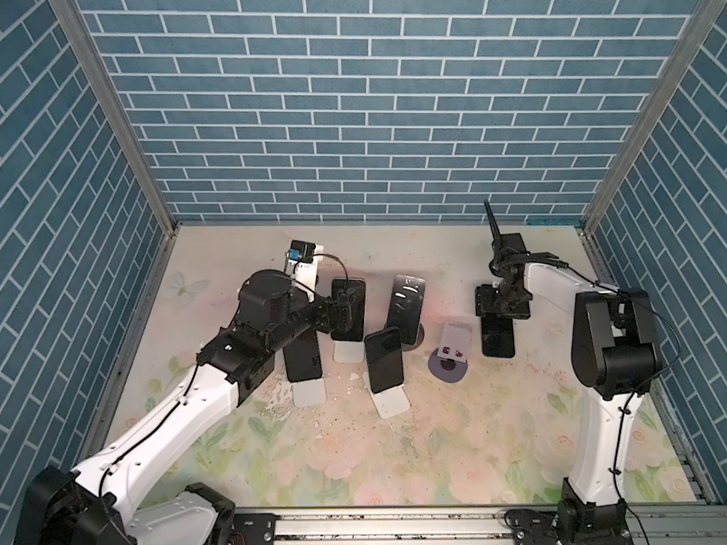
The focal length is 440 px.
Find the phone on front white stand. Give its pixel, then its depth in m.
(386, 370), 0.901 m
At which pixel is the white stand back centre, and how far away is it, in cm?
(350, 351), 98.0 cm
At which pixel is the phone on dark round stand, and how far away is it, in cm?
(407, 305), 95.3 cm
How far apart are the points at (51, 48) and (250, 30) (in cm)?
36.7
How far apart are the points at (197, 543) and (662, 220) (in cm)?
108.5
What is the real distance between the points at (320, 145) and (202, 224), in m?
0.455
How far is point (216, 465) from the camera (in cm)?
83.5
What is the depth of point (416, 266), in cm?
115.0
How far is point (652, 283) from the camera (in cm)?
101.6
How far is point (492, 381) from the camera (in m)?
0.947
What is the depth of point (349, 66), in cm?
92.9
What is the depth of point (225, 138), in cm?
107.0
